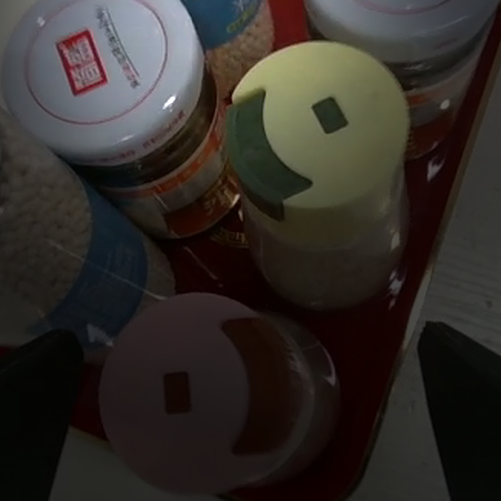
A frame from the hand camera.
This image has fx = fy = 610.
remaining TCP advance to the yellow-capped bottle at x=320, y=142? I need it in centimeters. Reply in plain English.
The yellow-capped bottle at x=320, y=142 is 3.7cm ahead.
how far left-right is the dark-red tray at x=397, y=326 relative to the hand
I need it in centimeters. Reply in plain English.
5.6cm to the right to line up with the dark-red tray at x=397, y=326.
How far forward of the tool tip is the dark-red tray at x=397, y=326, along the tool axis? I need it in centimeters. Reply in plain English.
5.2cm in the pointing direction.
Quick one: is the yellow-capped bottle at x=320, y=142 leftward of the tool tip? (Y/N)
N
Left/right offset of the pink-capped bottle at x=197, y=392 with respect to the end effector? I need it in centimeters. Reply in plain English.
Roughly 1.1cm to the left.
